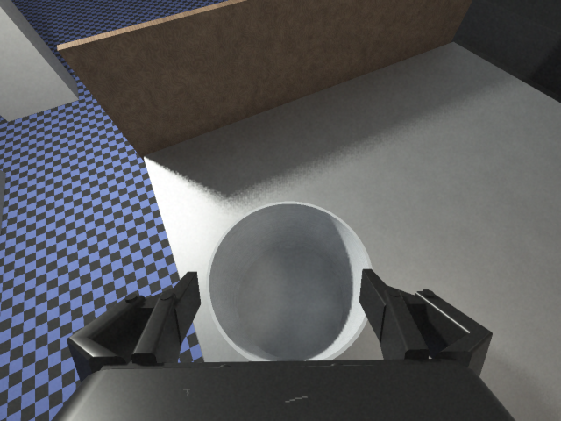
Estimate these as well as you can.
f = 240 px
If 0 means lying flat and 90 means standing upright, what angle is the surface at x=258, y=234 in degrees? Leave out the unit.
89
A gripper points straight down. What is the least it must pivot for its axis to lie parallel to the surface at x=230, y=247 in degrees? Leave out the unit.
0
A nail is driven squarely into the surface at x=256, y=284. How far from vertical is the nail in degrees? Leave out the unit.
0
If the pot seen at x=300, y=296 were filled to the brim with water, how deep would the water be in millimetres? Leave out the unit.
167
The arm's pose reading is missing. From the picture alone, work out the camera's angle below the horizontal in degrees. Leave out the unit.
60
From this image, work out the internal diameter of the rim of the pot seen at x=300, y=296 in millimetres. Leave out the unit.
202
